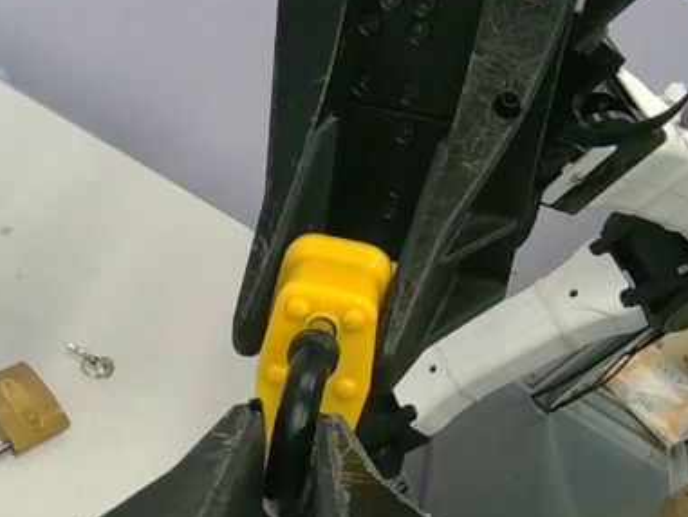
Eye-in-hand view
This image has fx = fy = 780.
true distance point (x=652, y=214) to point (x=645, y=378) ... 25.1 inches.
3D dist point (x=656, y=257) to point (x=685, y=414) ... 22.4 inches.
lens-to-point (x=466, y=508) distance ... 30.8 inches.
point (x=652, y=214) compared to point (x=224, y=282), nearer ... Point (x=652, y=214).
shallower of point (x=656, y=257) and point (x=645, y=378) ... Point (x=656, y=257).
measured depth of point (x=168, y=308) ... 29.8 inches.
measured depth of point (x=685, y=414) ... 40.4 inches.
